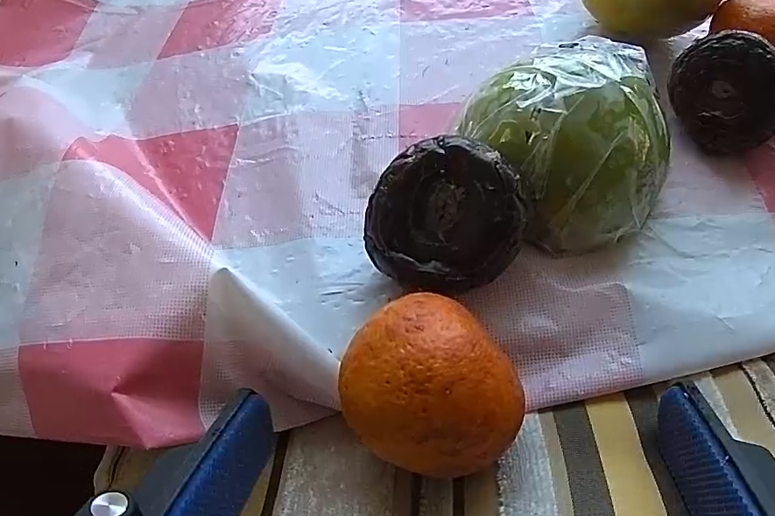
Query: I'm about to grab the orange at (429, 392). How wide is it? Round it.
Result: 3 centimeters.
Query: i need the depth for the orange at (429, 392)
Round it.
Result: 9 centimeters.
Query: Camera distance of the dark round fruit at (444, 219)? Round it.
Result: 12 centimeters.
